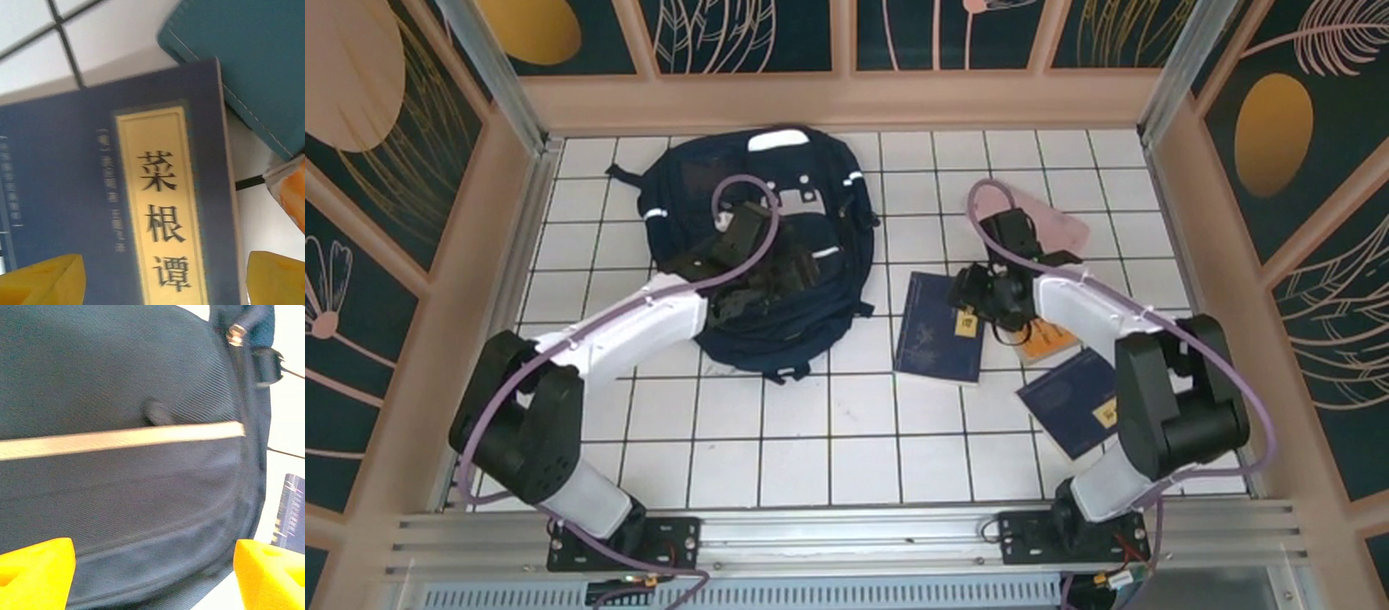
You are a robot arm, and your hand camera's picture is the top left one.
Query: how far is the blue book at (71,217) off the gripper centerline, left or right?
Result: left 4.4 centimetres
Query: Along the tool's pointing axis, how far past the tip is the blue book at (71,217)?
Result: 4.4 centimetres
